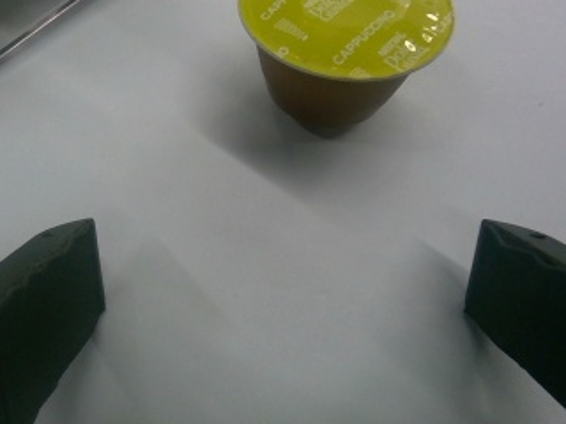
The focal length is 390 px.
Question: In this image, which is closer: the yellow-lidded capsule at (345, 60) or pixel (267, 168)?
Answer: yellow-lidded capsule at (345, 60)

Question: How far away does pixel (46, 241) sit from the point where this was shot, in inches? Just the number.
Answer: 2.7

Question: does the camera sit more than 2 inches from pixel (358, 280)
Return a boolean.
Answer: True

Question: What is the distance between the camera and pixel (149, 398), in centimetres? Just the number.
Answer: 8.5

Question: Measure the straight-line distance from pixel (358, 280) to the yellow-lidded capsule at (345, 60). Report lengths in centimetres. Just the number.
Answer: 5.4

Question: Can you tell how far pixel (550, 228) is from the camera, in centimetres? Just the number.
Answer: 11.5

